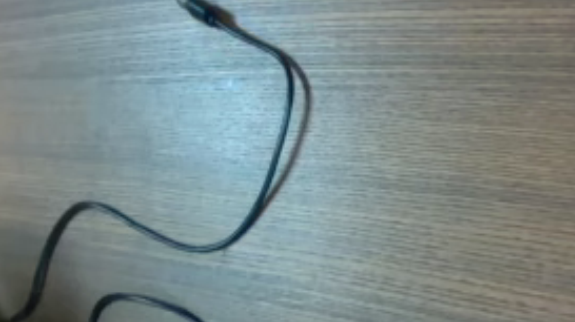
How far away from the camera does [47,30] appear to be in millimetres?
458

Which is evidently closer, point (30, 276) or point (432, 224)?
point (432, 224)

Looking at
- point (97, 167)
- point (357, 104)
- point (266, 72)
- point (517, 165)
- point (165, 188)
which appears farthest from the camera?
point (97, 167)

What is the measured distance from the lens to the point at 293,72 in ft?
1.196

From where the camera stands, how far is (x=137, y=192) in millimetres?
411

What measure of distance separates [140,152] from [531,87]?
226 mm

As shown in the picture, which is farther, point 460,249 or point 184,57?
point 184,57

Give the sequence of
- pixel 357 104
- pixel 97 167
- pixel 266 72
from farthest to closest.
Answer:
pixel 97 167 > pixel 266 72 > pixel 357 104

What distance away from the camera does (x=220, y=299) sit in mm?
377

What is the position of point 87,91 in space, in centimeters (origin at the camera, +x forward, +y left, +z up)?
(43.6, 12.5, 4.3)

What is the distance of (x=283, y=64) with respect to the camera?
0.368 meters

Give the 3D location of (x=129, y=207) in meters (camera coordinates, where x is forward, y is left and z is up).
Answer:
(0.413, 0.094, -0.028)

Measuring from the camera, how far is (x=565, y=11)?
300 mm

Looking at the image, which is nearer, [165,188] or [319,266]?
[319,266]

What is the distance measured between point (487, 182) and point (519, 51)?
0.061 m

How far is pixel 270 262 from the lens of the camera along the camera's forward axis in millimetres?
363

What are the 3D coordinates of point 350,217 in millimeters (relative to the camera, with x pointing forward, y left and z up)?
(342, -32, -29)

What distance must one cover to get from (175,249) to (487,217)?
179mm

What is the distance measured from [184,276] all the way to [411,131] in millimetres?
155

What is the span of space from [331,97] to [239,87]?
57mm

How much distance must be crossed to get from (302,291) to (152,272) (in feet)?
0.327

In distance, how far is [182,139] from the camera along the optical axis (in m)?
0.397

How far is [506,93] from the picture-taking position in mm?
310
